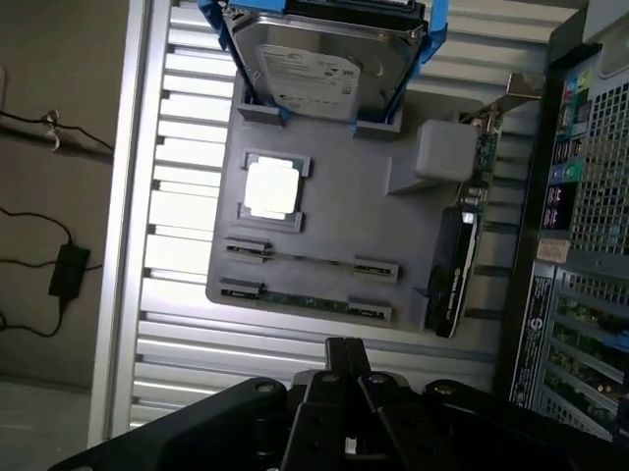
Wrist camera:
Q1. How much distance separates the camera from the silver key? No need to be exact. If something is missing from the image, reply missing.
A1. missing

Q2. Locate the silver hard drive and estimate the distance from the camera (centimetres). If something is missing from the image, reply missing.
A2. x=319, y=64, 22cm

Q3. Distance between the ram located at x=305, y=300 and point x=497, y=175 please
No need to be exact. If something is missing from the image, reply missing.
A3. Roughly 20cm.

